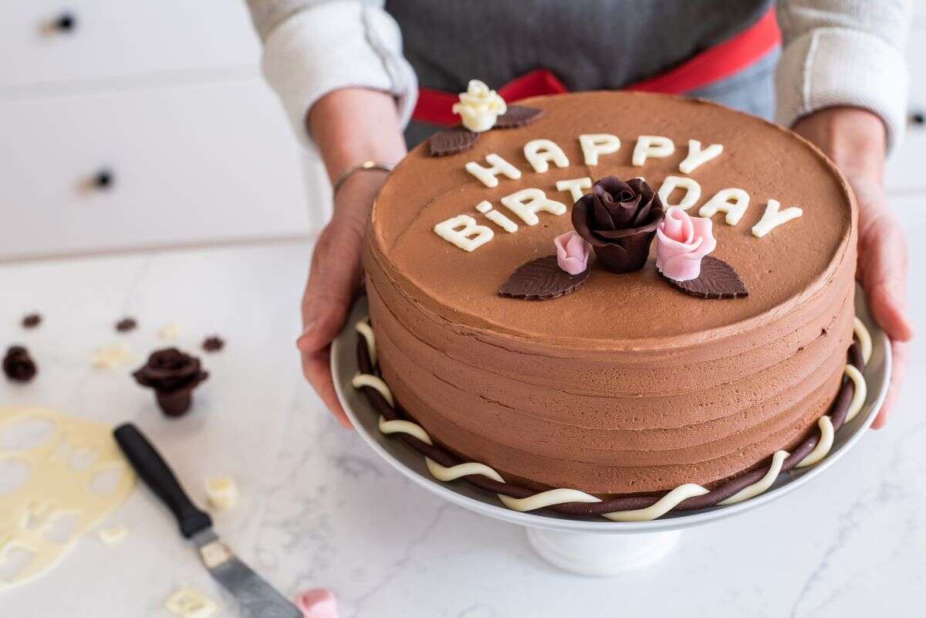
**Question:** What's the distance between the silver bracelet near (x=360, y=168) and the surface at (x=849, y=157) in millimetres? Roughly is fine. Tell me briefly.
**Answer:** ~330mm

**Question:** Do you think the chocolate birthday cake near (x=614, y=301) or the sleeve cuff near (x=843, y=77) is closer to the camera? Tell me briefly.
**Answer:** Should be the chocolate birthday cake.

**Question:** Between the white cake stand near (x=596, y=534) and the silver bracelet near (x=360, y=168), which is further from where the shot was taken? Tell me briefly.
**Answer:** My answer is the silver bracelet.

